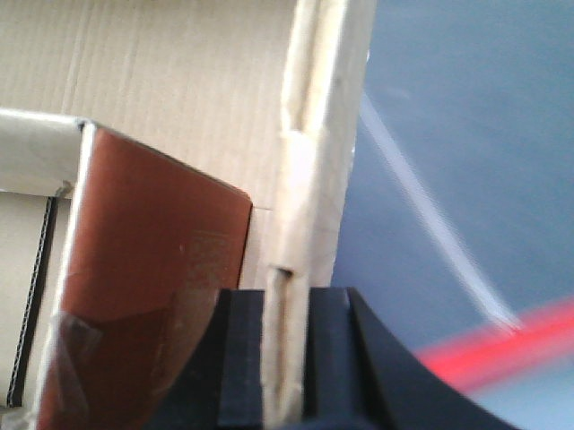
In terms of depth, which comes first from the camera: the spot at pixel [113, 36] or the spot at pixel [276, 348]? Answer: spot at pixel [276, 348]
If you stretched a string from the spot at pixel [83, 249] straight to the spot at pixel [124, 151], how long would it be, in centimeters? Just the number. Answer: 2.6
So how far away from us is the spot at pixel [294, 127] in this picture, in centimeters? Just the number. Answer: 9.0
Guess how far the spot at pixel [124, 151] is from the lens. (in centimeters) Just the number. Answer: 11.2
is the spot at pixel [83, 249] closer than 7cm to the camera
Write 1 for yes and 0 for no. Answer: 0
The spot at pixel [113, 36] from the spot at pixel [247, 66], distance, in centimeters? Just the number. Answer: 9.9
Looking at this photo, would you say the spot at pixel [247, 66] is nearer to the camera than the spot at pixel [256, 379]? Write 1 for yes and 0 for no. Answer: 0
